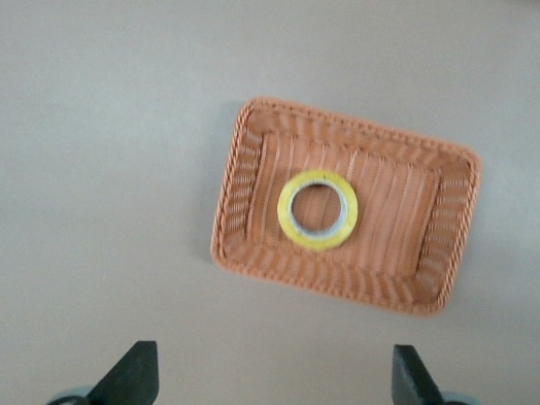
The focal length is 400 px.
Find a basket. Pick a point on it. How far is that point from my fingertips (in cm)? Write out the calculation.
Where the fingertips would meet: pixel (276, 366), depth: about 16.4 cm
Basket: pixel (415, 182), depth: about 60.5 cm
Ahead = object depth - fingertip depth = 60.5 - 16.4 = 44.1 cm
Right of the fingertips: about 18.4 cm
Down from the fingertips: about -11.2 cm
Straight-line distance = sqrt(ahead^2 + right^2 + down^2) = sqrt(44.1^2 + 18.4^2 + (-11.2)^2) = 49.1 cm
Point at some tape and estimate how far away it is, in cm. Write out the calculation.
Pixel: (331, 237)
Edge pixels: (277, 210), (357, 210)
Span in the image = 357 - 277 = 80 px
Physical span: about 11.8 cm
Depth = focal length * physical span / span in the image = 400 * 11.8 / 80 = 59.0 cm
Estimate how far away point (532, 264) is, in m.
0.62
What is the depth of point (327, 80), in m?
0.60
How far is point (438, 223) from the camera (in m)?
0.60
